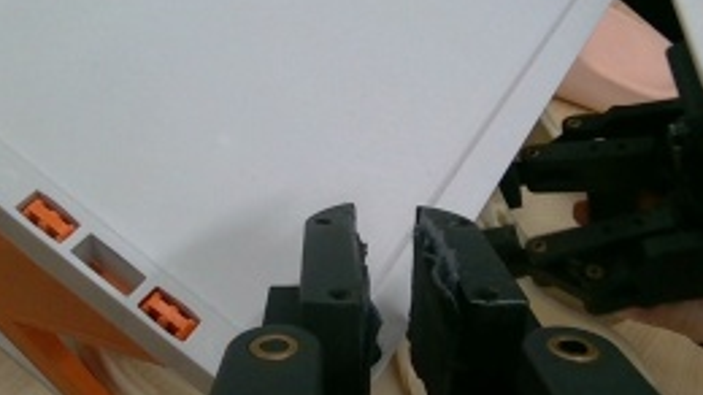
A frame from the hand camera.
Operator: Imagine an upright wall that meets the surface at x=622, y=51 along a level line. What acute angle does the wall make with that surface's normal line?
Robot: 2 degrees
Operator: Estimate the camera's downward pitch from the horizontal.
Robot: 53 degrees
